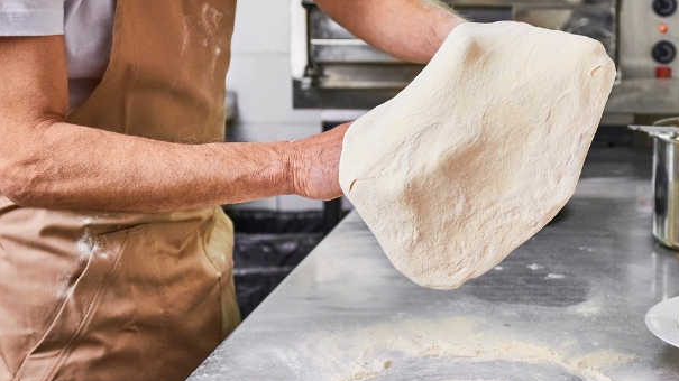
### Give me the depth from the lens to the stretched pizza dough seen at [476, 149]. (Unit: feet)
5.0

